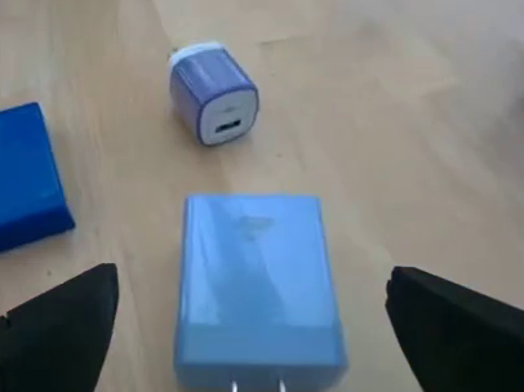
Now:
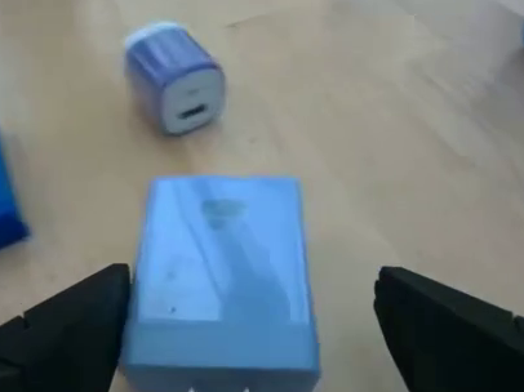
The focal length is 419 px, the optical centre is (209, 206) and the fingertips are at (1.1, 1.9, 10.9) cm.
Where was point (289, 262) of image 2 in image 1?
[314, 272]
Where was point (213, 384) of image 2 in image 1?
[251, 378]
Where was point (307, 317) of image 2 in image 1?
[333, 320]
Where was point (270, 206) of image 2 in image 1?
[296, 223]
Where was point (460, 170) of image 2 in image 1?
[464, 199]
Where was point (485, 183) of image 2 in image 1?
[486, 213]
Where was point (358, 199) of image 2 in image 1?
[370, 215]
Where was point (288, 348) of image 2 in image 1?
[317, 347]
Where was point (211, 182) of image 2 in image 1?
[245, 198]
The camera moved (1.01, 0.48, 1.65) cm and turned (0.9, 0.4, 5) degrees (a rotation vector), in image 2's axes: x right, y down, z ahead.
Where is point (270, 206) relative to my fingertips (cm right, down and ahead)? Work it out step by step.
Same point in image 1: (296, 223)
Lens distortion: small
Corrected for the turn = (296, 223) rotated by (-0.9, -0.4, -5) degrees = (294, 222)
Disparity in x = 294 − 270 = 24 px
Pixels from centre = 294 − 209 = 85 px
Depth = (focal length × move right − pixels from centre × move ahead) ÷ disparity = (419 × 1.01 − 85 × 1.65) ÷ 24 = (423.19 − 140.25) ÷ 24 = 282.94 ÷ 24 = 11.8 cm
Right of the camera = (x − centre x) × depth ÷ focal length = (270 − 209) × 11.8 ÷ 419 = 1.7 cm
Down from the camera = (y − centre y) × depth ÷ focal length = (206 − 206) × 11.8 ÷ 419 = 0.0 cm
From the fingertips = (right, down, depth) − fingertips = (1.7, 0.0, 11.8) − (1.1, 1.9, 10.9) = (0.6, -1.9, 0.9) cm
Between the fingers? maybe
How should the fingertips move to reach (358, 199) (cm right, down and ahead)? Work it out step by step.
Same point in image 1: (370, 215)
Lens distortion: small
Corrected for the turn = (370, 215) rotated by (-0.9, -0.4, -5) degrees = (367, 208)
Disparity in x = 367 − 358 = 9 px, too small to triangulate
Depth ≈ 14.7 cm
Right of the camera = (x − centre x) × depth ÷ focal length = (358 − 209) × 14.7 ÷ 419 = 5.2 cm
Down from the camera = (y − centre y) × depth ÷ focal length = (199 − 206) × 14.7 ÷ 419 = -0.2 cm
From the fingertips = (right, down, depth) − fingertips = (5.2, -0.2, 14.7) − (1.1, 1.9, 10.9) = (4.1, -2.1, 3.8) cm
Between the fingers? no
